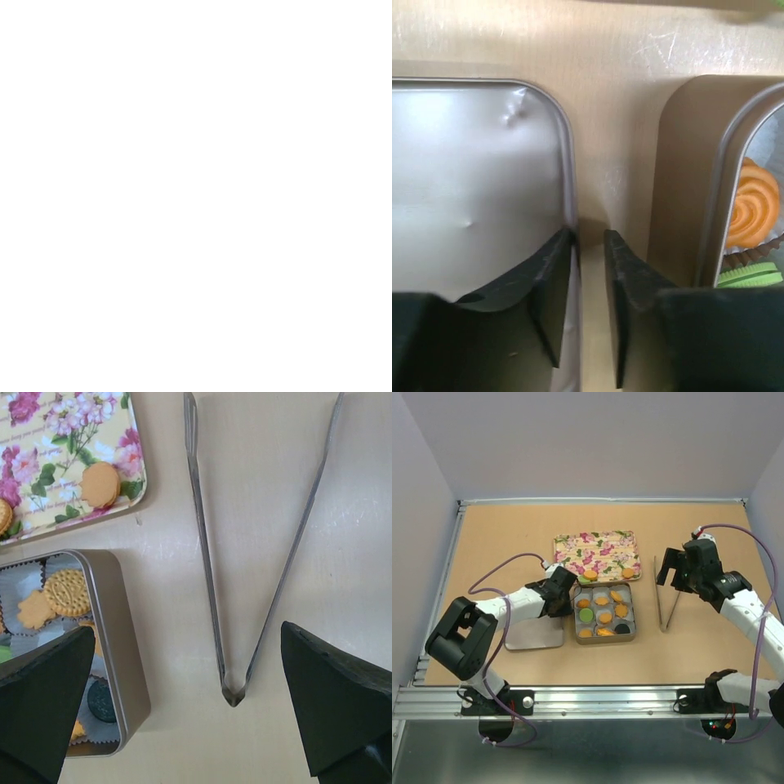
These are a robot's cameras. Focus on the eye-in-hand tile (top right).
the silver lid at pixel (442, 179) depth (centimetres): 13
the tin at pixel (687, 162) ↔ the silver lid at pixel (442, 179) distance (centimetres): 10
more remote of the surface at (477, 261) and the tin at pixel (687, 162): surface at (477, 261)
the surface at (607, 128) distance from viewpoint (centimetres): 14
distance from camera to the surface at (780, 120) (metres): 0.13
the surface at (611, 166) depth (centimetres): 14
